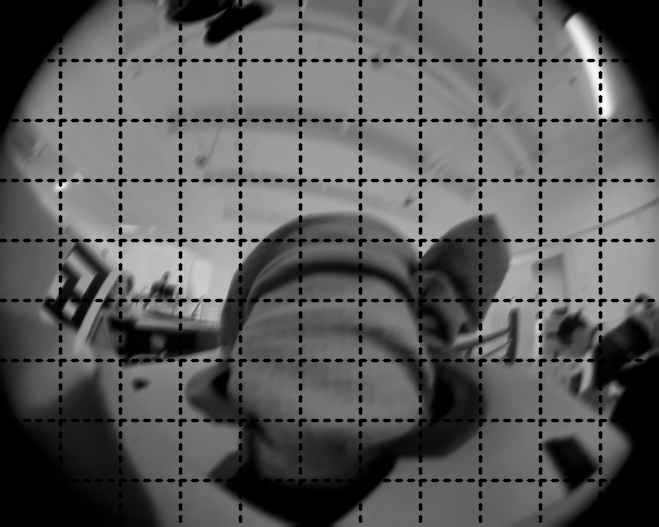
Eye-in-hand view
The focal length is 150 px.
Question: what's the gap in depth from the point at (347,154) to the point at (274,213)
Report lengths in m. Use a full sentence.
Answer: The depth of the point at (274,213) minus the depth of the point at (347,154) comes out to 1.87 m.

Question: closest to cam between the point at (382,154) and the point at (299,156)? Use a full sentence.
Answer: The point at (382,154) and the point at (299,156) differ in depth, and the closer of them is the point at (382,154).

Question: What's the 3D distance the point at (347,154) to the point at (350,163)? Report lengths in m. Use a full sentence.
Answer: The point at (347,154) and the point at (350,163) are 0.23 m apart.

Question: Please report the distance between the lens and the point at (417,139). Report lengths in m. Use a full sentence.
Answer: Relative to the camera, the point at (417,139) sits at a depth of 1.74 m.

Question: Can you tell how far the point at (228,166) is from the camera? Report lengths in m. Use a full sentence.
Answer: Along the camera's viewing axis, the point at (228,166) is 2.45 m out.

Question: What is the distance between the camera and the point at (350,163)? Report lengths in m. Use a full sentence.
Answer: In this image, the depth of the point at (350,163) is roughly 2.45 m.

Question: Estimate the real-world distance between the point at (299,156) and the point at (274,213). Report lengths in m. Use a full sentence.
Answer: The direct distance between the point at (299,156) and the point at (274,213) works out to 2.09 m.

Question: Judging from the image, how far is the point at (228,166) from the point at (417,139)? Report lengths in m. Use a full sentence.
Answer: Measured in 3D, the distance from the point at (228,166) to the point at (417,139) is 3.40 m.

